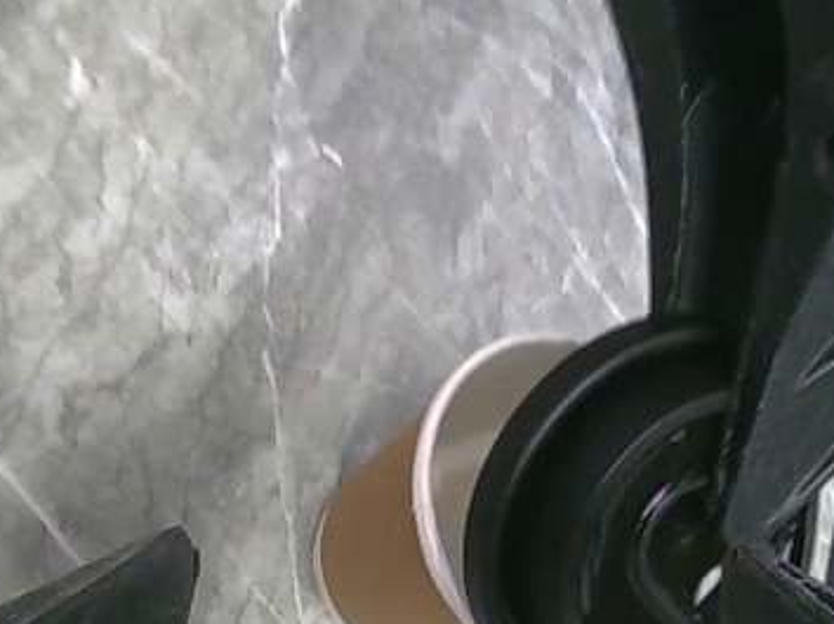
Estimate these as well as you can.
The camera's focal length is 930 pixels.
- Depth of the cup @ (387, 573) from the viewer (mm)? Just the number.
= 234
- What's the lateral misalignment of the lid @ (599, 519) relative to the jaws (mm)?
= right by 26
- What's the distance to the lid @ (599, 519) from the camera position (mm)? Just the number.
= 171
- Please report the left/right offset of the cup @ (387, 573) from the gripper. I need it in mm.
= left by 20
